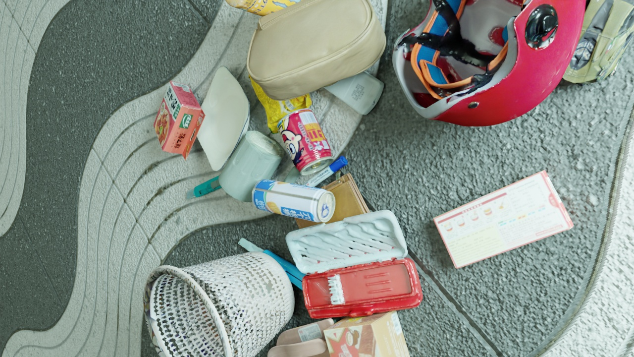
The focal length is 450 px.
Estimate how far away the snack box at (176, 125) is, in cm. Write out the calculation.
Endpoints: (189, 88), (163, 150)
Physical size: about 13.9 cm
Apparent size = sqrt((189 - 163)^2 + (150 - 88)^2) = 67 px
Depth = focal length * physical size / apparent size = 450 * 13.9 / 67 = 93.4 cm
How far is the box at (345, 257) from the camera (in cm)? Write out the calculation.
Endpoints: (303, 293), (415, 265)
Physical size: about 18.2 cm
Apparent size = sqrt((415 - 303)^2 + (293 - 265)^2) = 115 px
Depth = focal length * physical size / apparent size = 450 * 18.2 / 115 = 71.2 cm
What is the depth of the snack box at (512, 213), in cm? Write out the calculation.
Endpoints: (445, 247), (560, 199)
Physical size: about 16.4 cm
Apparent size = sqrt((560 - 445)^2 + (247 - 199)^2) = 125 px
Depth = focal length * physical size / apparent size = 450 * 16.4 / 125 = 59.0 cm
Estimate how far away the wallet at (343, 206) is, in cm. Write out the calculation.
Endpoints: (296, 223), (359, 191)
Physical size: about 11.7 cm
Apparent size = sqrt((359 - 296)^2 + (223 - 191)^2) = 71 px
Depth = focal length * physical size / apparent size = 450 * 11.7 / 71 = 74.2 cm
